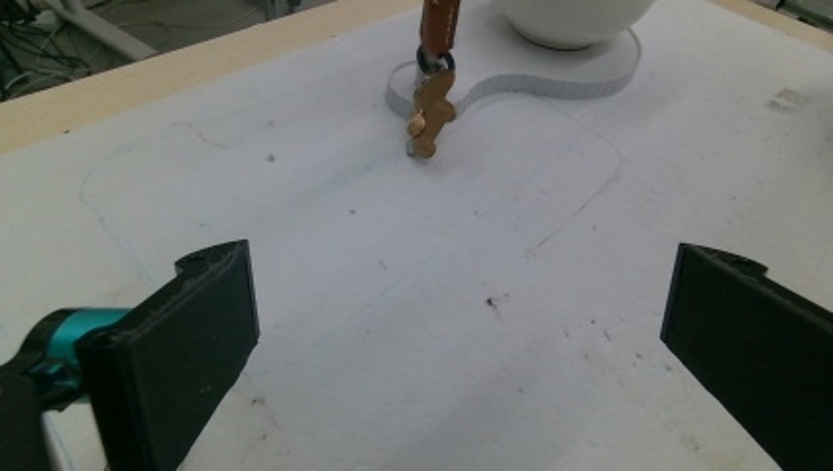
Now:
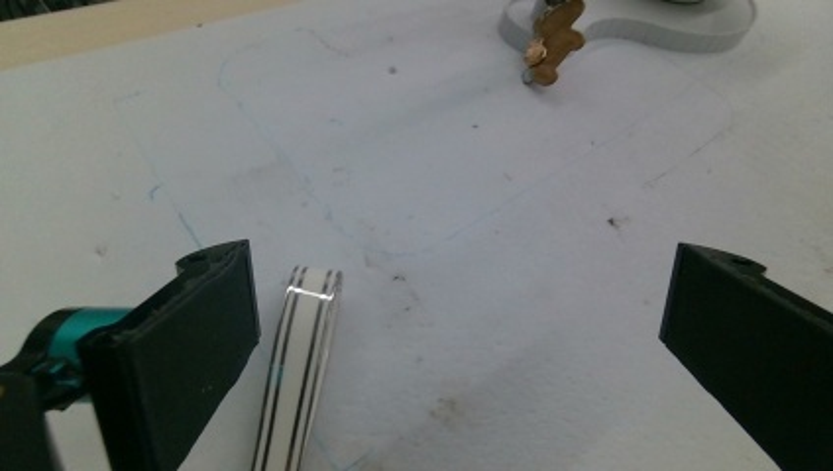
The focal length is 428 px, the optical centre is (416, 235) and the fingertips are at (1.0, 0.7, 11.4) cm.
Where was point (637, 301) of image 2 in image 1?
[511, 389]
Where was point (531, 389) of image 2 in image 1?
out of view
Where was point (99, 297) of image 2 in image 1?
out of view
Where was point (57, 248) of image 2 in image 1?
out of view
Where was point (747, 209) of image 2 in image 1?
[631, 265]
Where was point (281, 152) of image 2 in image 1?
[142, 269]
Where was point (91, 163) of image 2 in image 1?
out of view
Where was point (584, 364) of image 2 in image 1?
out of view
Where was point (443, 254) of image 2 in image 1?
[307, 365]
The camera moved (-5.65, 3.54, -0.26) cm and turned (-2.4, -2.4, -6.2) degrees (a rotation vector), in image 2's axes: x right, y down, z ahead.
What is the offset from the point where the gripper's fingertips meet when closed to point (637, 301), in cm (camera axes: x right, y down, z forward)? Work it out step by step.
Same point in image 1: (511, 389)
Lens distortion: small
With the camera's turn undone = (511, 389) rotated by (2.4, 2.4, 6.2) degrees = (512, 381)
Shift in x = 512 - 637 = -125 px
Pixels from centre = 512 - 416 = 96 px
Depth = (focal length · move right - pixels from centre · move ahead) / shift = (428 · (-5.65) - 96 · (-0.26)) / (-125) = (-2418.2 - (-24.96)) / (-125) = -2393.24 / (-125) = 19.1 cm
Right of the camera = (x - centre x) · depth / focal length = (637 - 416) · 19.1 / 428 = 9.9 cm
Down from the camera = (y - centre y) · depth / focal length = (301 - 235) · 19.1 / 428 = 2.9 cm
From the fingertips = (right, down, depth) - fingertips = (9.9, 2.9, 19.1) - (1.0, 0.7, 11.4) = (8.9, 2.2, 7.7) cm
Between the fingers? no
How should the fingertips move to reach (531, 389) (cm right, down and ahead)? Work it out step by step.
Same point in image 1: out of view, so can't triangulate
Depth by eye ≈ 16.2 cm
Right of the camera = (x - centre x) · depth / focal length = (531 - 416) · 16.2 / 428 = 4.4 cm
Down from the camera = (y - centre y) · depth / focal length = (389 - 235) · 16.2 / 428 = 5.8 cm
From the fingertips = (right, down, depth) - fingertips = (4.4, 5.8, 16.2) - (1.0, 0.7, 11.4) = (3.4, 5.1, 4.8) cm
Between the fingers? no
